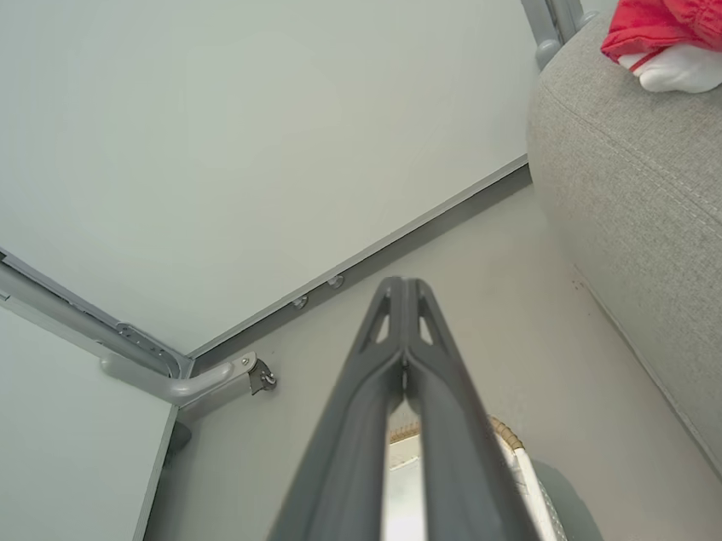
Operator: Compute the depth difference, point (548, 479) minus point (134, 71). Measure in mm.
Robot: -179 millimeters.
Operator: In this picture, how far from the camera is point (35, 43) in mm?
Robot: 615 millimeters.
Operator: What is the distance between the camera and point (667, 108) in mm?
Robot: 250 millimeters.
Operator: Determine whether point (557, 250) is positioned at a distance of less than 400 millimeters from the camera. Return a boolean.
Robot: False
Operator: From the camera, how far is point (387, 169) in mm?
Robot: 772 millimeters.
